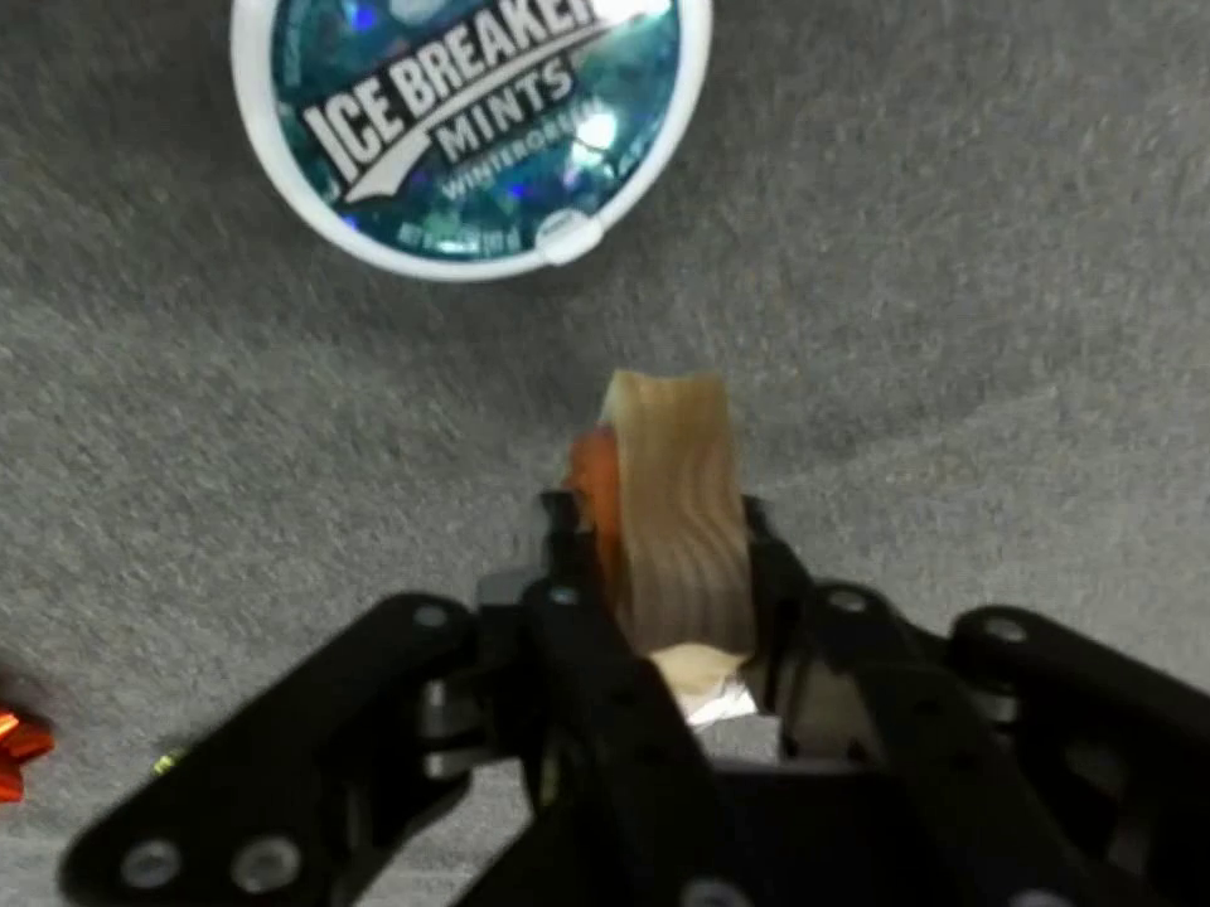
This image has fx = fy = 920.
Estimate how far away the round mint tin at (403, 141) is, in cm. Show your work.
Physical size ~ 7.6 cm
Edge pixels: (248, 141), (679, 141)
Apparent size = 679 - 248 = 431 px
Depth = focal length * physical size / apparent size = 920 * 7.6 / 431 = 16.2 cm
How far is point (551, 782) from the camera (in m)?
0.106
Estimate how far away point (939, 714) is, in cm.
9.6
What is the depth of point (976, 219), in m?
0.210
